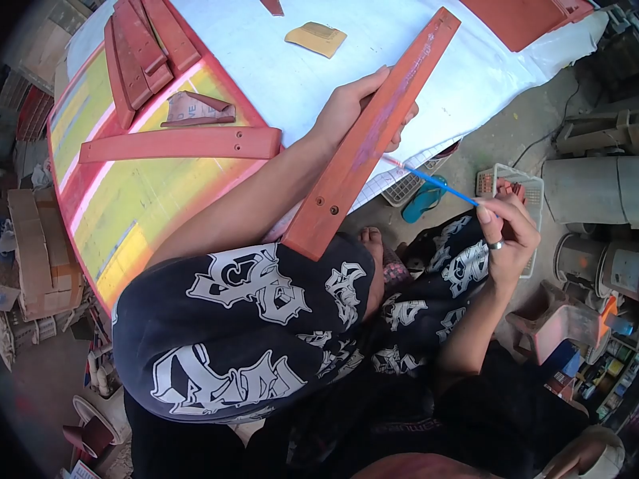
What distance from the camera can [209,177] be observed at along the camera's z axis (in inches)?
10.36

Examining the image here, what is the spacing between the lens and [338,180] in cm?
20.0

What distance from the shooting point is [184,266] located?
15.4cm

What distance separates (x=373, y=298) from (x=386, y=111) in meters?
0.339

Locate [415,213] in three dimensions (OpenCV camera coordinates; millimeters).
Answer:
(405, -111, 982)

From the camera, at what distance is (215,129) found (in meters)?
0.243

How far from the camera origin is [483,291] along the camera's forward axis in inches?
11.15

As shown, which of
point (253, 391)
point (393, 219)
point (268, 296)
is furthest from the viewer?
point (393, 219)

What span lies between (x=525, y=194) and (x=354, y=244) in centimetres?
112.3

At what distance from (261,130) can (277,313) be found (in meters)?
0.189

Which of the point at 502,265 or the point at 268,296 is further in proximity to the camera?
the point at 502,265

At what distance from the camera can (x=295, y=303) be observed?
0.701 ft

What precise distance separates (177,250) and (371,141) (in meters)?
0.207

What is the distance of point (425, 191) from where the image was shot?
0.945 m

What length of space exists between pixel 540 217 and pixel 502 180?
0.277 meters

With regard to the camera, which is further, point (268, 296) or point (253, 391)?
point (268, 296)

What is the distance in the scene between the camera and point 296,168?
21.8cm

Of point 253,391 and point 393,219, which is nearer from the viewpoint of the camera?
point 253,391

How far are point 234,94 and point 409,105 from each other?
0.670ft

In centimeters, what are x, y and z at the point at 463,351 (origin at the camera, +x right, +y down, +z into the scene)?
(22.4, 18.0, 31.1)

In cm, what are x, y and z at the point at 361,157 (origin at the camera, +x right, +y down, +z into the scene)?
(3.5, -7.0, 20.0)

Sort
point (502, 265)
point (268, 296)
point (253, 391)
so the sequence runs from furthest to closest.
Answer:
point (502, 265) → point (268, 296) → point (253, 391)

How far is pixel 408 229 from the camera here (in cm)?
99.9
